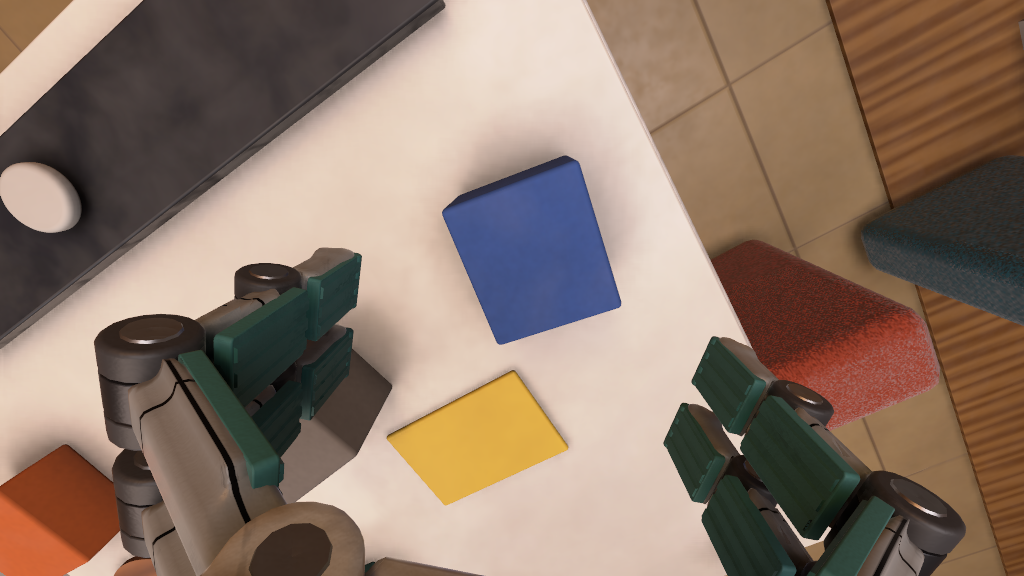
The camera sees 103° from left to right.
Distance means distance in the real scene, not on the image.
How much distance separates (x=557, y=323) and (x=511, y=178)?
0.304 feet

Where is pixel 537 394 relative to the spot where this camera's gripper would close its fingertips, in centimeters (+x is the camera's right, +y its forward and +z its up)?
(1.7, 19.0, -6.3)

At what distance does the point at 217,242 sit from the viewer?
0.300 m

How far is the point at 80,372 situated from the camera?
344mm

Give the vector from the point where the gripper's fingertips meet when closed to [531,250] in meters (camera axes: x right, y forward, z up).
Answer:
(0.007, 0.086, 0.045)

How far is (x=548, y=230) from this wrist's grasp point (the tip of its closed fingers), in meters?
0.101

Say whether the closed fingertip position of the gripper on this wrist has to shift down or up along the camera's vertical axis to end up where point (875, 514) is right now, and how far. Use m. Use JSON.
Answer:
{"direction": "down", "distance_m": 0.017}

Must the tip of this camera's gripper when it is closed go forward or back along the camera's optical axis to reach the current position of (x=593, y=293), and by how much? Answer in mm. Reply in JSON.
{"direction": "forward", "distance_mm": 94}

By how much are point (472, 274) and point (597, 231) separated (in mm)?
75

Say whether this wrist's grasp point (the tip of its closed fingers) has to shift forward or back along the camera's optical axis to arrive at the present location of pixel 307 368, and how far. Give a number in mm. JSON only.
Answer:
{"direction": "back", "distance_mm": 27}

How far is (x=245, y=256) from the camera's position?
0.303 metres

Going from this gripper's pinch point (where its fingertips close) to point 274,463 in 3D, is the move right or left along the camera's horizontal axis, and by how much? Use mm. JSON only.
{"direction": "left", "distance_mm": 37}

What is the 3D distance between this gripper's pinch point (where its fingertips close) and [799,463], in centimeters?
8.3

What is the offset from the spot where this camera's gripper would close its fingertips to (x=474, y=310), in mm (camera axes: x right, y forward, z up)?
(-33, 166, 7)

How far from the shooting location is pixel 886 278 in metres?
1.203

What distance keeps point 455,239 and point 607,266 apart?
0.288ft

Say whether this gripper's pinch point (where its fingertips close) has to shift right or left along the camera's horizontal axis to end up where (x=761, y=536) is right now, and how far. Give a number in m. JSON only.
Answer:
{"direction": "right", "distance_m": 0.057}

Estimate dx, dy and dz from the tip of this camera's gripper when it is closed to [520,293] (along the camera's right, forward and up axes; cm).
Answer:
(0.1, 9.6, 2.1)

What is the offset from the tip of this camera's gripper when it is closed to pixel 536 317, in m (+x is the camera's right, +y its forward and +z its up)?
(0.010, 0.101, 0.006)

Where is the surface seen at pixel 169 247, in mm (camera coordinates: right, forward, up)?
(-251, 303, 30)
